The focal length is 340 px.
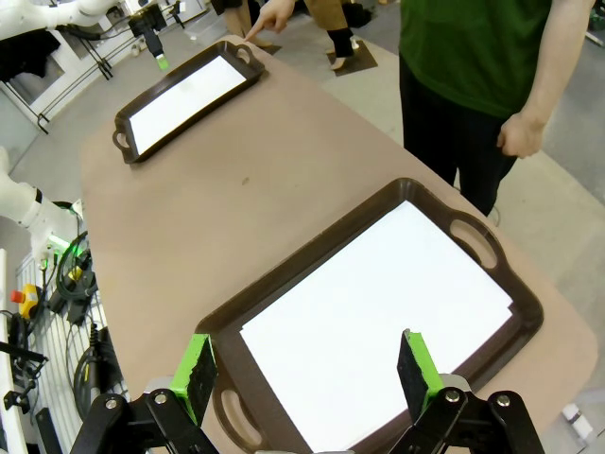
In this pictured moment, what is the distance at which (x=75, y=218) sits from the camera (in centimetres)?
86.6

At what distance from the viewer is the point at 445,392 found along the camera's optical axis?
8.9 cm

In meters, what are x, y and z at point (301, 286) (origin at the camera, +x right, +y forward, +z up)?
(-0.004, 0.462, -0.067)

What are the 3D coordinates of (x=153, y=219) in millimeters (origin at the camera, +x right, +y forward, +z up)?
(-292, 619, 33)

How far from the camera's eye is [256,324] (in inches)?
17.82

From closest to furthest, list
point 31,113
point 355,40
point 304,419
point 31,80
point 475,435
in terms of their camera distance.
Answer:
1. point 475,435
2. point 304,419
3. point 355,40
4. point 31,80
5. point 31,113

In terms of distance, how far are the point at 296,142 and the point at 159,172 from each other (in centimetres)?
31.0

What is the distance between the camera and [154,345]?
1.609 ft

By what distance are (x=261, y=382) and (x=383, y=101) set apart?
1.72 m

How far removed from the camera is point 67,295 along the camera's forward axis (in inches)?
28.84

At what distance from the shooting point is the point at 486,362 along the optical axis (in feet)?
1.13

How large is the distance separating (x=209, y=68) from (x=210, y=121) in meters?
0.24

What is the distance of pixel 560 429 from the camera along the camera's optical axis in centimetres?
27.9

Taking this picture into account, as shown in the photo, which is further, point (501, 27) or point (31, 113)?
point (31, 113)

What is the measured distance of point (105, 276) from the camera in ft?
1.94

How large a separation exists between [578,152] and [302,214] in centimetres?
163.9

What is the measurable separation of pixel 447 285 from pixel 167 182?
1.823ft

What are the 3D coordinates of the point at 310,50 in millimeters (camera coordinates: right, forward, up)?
(47, 2256, 1366)

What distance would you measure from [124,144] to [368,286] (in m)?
0.72

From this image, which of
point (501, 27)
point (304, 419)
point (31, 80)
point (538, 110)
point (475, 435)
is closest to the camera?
point (475, 435)

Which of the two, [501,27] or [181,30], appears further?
[181,30]

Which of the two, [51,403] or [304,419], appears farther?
[51,403]

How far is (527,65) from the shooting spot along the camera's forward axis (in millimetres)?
457
